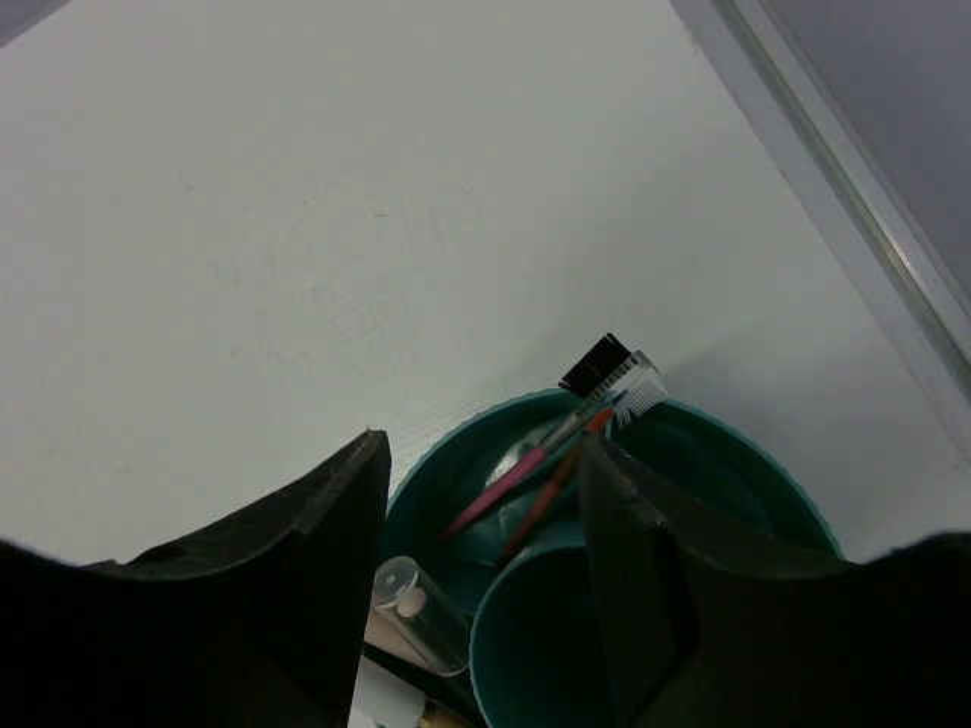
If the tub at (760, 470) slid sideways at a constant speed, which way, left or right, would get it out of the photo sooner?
right

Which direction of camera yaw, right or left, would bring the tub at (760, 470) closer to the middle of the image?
right

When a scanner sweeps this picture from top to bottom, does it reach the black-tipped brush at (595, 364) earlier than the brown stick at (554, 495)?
yes

